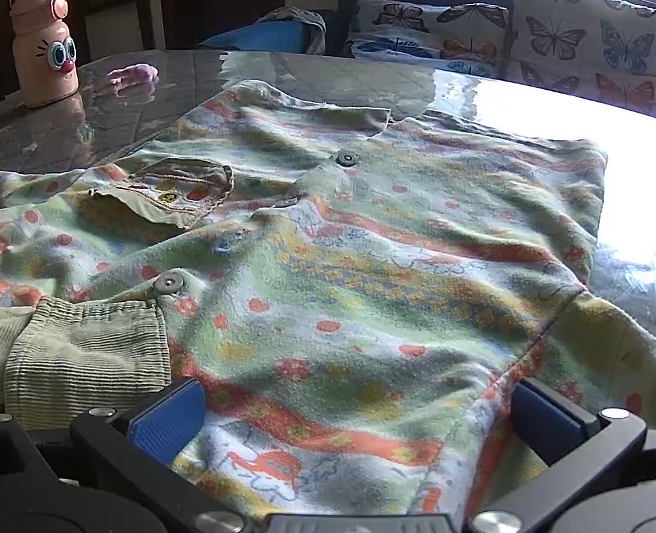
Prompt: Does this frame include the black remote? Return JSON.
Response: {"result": false}

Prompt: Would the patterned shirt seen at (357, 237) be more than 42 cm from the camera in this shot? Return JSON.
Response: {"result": false}

